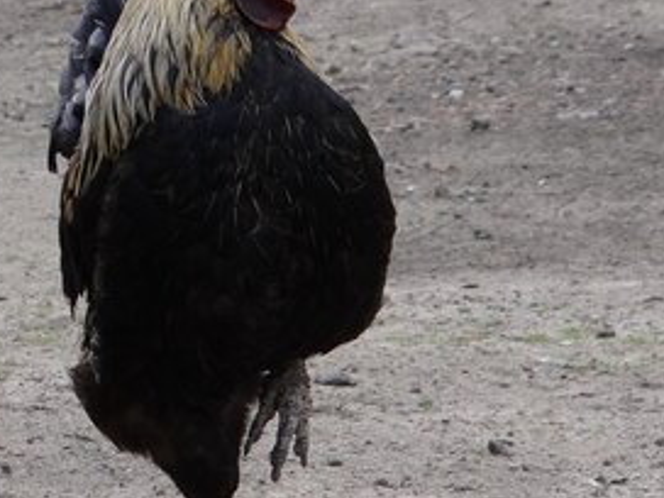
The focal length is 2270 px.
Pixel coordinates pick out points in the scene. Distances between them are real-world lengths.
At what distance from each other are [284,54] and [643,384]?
2196 millimetres

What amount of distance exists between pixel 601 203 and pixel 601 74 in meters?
1.50

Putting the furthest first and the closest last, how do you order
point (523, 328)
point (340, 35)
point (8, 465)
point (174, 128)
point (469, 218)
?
point (340, 35), point (469, 218), point (523, 328), point (8, 465), point (174, 128)

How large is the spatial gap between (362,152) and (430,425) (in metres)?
1.61

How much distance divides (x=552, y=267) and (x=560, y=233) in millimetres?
404

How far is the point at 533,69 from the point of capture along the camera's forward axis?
9.68 m

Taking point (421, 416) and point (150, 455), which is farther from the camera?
point (421, 416)

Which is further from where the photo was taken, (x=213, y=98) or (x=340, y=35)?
(x=340, y=35)

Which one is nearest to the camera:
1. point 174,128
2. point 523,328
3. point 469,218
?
point 174,128

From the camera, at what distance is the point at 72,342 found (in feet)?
21.3

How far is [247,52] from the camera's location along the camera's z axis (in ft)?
13.7

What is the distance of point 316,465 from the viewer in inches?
214

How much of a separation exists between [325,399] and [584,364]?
2.55 feet

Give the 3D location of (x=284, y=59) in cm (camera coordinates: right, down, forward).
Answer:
(-9, -35, 422)

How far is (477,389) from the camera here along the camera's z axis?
19.9ft

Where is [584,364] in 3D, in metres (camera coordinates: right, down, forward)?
(0.69, 0.32, 6.29)

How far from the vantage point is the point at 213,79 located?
4.15 metres

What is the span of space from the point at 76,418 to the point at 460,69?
433 cm

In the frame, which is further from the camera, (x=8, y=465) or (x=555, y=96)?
(x=555, y=96)

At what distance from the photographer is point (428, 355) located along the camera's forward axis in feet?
21.0

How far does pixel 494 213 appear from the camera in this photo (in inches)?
318

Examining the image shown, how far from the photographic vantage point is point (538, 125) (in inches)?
357

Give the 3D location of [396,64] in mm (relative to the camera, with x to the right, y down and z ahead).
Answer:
(281, -804, 9944)
